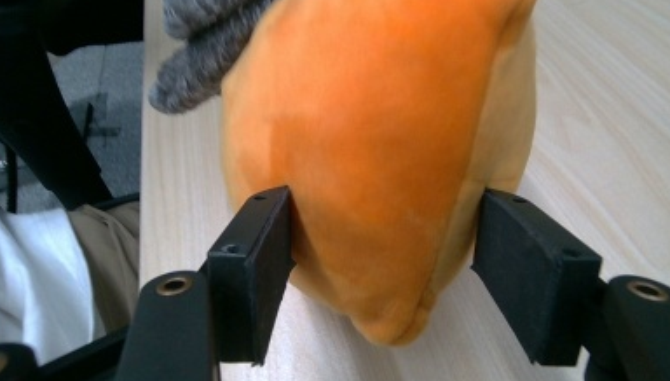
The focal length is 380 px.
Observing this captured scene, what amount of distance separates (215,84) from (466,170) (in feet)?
0.359

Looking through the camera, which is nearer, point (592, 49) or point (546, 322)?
point (546, 322)

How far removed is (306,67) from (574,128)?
184 mm

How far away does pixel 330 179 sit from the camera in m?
0.086

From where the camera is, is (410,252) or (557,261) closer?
(557,261)

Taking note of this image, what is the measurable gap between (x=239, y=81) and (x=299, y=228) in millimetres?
57

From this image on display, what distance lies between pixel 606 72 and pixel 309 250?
0.803 feet

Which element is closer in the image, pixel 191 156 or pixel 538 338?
pixel 538 338

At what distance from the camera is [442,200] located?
0.304ft

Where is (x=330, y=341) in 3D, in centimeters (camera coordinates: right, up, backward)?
(-0.2, -6.5, -16.4)

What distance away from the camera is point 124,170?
1.149m

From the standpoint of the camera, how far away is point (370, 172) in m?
0.082

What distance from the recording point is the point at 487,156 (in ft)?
0.290

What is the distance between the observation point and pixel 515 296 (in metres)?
0.082

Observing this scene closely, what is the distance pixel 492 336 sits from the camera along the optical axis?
0.157m

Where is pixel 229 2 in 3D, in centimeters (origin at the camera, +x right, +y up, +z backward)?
(-3.7, 6.7, -13.5)

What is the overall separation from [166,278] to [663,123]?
26.5 cm

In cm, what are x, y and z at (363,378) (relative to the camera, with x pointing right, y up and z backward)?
(1.2, -7.7, -15.4)

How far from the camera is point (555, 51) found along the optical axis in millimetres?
252

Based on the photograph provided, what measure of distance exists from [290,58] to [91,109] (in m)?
1.482

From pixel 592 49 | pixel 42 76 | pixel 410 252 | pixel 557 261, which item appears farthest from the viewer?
pixel 42 76

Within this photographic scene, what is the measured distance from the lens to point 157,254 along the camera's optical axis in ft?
0.650

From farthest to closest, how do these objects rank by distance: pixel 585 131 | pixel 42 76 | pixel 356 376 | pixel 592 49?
pixel 42 76
pixel 592 49
pixel 585 131
pixel 356 376
